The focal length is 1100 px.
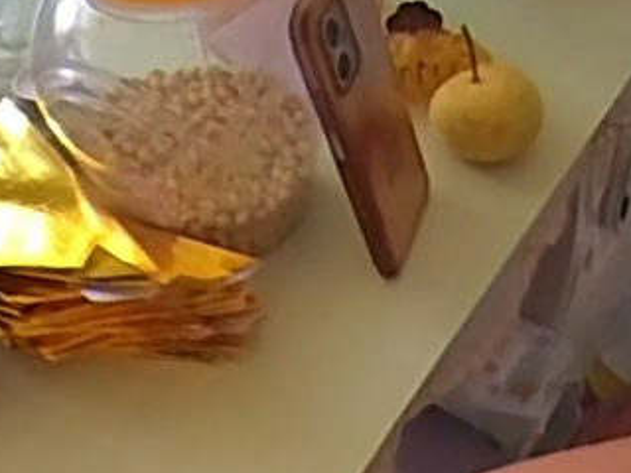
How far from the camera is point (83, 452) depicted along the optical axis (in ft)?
1.772

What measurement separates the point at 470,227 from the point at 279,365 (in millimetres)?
133

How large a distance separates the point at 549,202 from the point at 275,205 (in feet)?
0.551

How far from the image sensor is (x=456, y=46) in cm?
65.0

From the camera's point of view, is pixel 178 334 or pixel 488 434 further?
pixel 488 434

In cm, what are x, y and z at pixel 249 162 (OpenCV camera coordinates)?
(-3.6, -4.0, 58.9)

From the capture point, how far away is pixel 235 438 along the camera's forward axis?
55.5cm

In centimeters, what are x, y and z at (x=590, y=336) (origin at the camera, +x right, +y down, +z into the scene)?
(24.0, 8.6, 96.1)

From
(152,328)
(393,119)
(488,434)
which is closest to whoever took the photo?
(152,328)

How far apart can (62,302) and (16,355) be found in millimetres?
54

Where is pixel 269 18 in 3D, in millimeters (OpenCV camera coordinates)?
(-26, -121, 604)

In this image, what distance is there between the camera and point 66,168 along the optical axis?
54.4 cm

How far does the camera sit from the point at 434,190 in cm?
61.5

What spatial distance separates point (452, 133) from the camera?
0.606 metres

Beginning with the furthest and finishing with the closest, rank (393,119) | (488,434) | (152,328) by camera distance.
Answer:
1. (488,434)
2. (393,119)
3. (152,328)

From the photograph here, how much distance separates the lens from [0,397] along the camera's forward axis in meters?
0.543

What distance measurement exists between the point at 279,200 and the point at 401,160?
2.95 inches

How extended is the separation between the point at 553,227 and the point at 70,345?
0.290m

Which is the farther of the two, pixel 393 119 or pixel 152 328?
pixel 393 119

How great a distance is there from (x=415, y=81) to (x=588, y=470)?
294 mm

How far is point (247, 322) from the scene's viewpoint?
0.531 meters

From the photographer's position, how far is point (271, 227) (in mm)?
570
